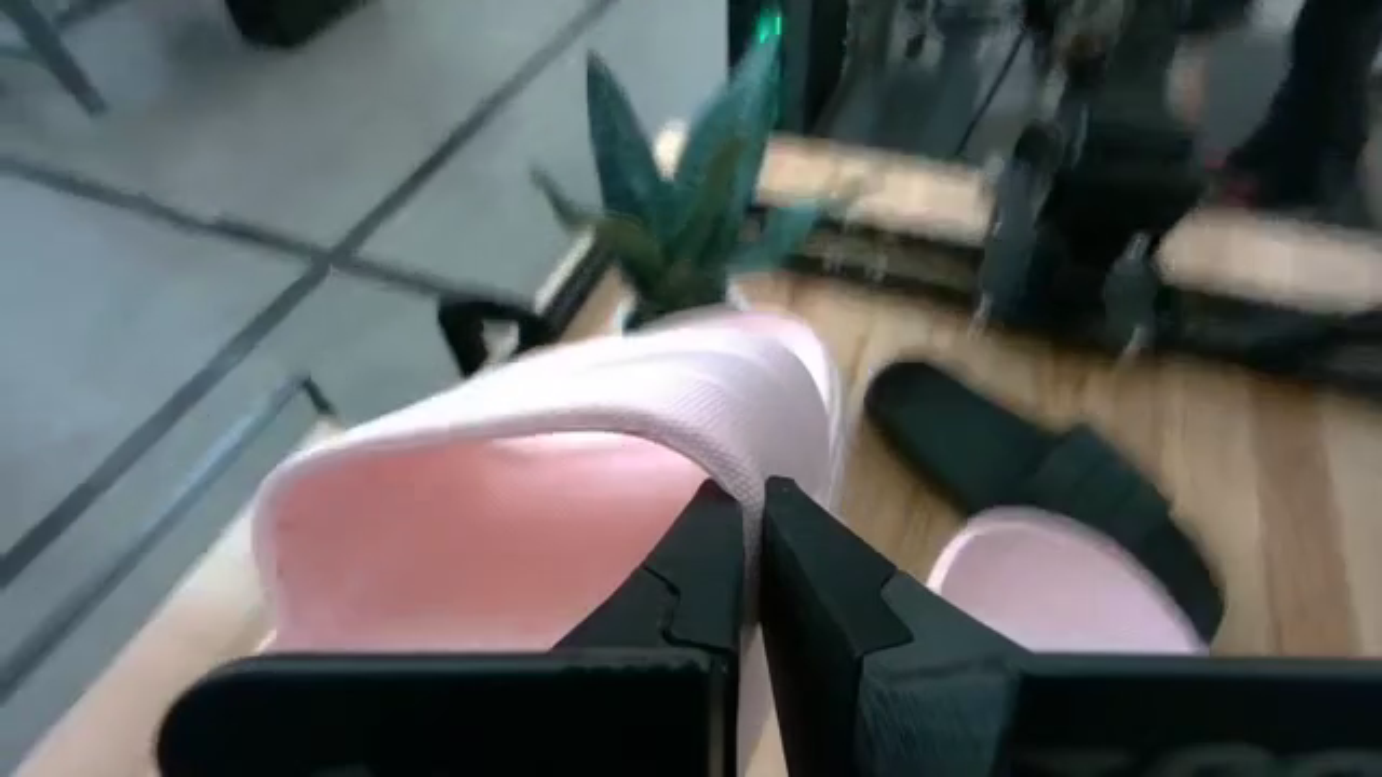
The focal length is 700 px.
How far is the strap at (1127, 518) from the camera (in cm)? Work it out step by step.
Physical size ≈ 12.5 cm
Edge pixels: (1044, 459), (1219, 585)
Size in pixels = √((1219 - 1044)² + (585 - 459)²) = 216 px
Depth = focal length × physical size / size in pixels = 700 × 12.5 / 216 = 40.5 cm
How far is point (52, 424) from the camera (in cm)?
173.0
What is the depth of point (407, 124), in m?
2.54
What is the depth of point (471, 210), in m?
2.17
